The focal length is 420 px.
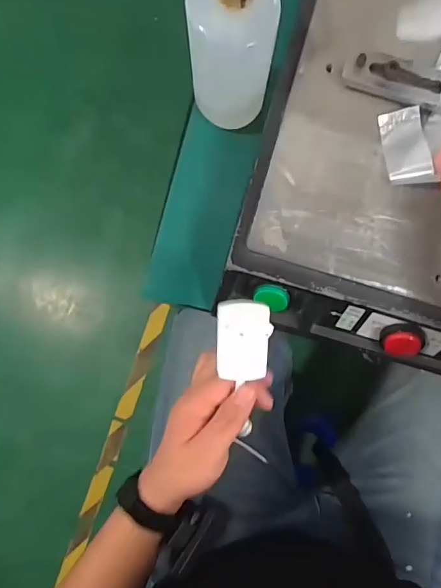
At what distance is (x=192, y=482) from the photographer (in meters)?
0.331

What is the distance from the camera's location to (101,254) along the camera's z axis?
1.218 metres

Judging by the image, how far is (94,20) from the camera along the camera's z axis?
108.6cm

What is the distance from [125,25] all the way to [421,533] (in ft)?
4.016

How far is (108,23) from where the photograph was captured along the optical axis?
3.601ft

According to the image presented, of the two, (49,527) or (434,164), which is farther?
(49,527)

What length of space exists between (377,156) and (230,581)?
460 mm

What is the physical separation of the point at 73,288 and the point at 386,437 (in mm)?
873

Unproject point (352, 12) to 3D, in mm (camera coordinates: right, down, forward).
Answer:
(121, -251, 399)

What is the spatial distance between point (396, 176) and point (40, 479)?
3.731 ft

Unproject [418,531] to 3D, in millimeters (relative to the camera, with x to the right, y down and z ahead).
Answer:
(259, 311, 491)

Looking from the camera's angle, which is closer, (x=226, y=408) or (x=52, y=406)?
(x=226, y=408)

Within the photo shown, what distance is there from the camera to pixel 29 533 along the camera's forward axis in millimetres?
1098

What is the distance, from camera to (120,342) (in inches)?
48.34

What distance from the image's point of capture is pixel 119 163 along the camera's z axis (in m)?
1.192

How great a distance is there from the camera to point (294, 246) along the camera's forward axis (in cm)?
37.8

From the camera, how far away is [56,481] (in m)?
1.121

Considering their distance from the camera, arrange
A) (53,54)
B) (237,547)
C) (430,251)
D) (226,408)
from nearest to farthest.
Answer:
(226,408)
(430,251)
(237,547)
(53,54)

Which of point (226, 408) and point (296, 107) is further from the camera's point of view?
point (296, 107)

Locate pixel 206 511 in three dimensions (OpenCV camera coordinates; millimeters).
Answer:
(-12, 198, 362)

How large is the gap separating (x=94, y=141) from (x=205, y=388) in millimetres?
963

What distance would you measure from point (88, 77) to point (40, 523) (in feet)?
3.726

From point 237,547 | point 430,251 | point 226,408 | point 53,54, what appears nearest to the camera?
point 226,408
